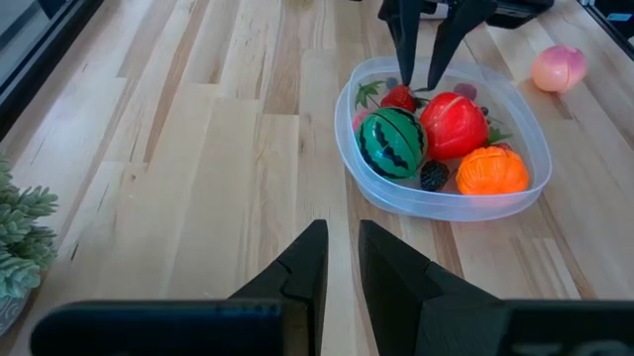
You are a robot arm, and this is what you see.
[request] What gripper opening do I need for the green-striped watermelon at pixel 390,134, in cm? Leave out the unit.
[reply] 5.5
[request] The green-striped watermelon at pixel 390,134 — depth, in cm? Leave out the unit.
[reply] 24.0
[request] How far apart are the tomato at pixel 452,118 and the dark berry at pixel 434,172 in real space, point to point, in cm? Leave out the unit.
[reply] 4.6
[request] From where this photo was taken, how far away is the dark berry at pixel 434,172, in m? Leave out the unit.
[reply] 0.266
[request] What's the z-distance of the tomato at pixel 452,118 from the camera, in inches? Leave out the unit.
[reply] 10.0
